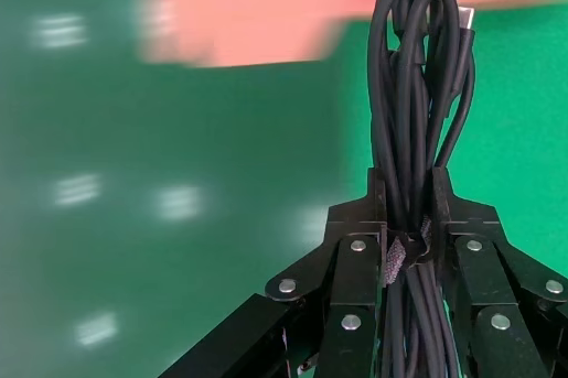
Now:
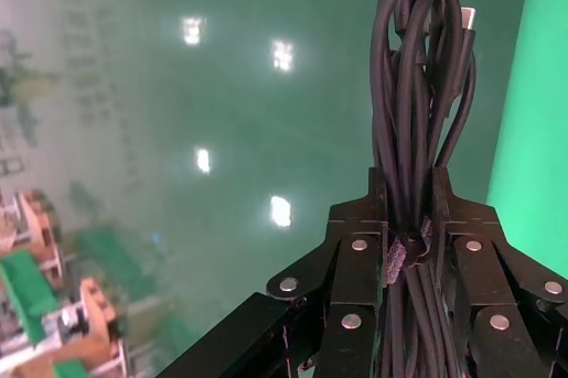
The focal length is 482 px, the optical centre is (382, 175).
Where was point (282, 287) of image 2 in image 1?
on the gripper
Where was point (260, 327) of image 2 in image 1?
on the gripper
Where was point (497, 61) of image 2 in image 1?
[252, 195]
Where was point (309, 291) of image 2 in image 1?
on the gripper
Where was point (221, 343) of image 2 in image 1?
on the gripper
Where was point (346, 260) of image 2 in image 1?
on the gripper
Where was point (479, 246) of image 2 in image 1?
on the gripper
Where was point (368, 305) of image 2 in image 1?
on the gripper
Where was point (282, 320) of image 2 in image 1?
on the gripper
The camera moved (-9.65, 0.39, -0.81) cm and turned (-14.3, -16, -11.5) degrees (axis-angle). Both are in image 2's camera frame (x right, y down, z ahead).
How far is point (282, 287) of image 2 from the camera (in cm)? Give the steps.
Match in image 1: it moves with the camera, so can't triangulate
Depth ≈ 10.8 cm
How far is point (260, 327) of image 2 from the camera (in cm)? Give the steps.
Match in image 1: it moves with the camera, so can't triangulate
Depth ≈ 9.6 cm
